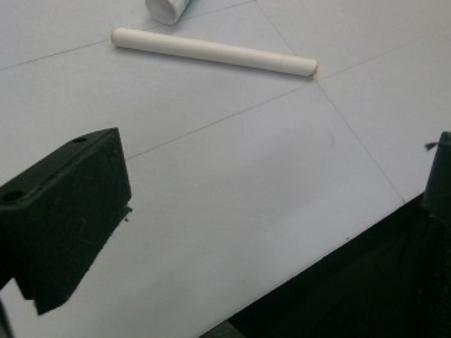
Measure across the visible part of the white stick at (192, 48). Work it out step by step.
True size ≈ 14.5 cm
Opposite edges: (111, 35), (316, 69)
Apparent size = sqrt((316 - 111)^2 + (69 - 35)^2) = 208 px
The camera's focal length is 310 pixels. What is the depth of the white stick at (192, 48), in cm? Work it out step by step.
Depth = focal length * true size / apparent size = 310 * 14.5 / 208 = 21.6 cm
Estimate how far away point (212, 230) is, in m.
0.17
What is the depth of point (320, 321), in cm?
21.4
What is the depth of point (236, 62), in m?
0.22
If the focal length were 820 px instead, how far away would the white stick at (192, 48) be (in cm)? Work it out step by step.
Depth = focal length * true size / apparent size = 820 * 14.5 / 208 = 57.2 cm
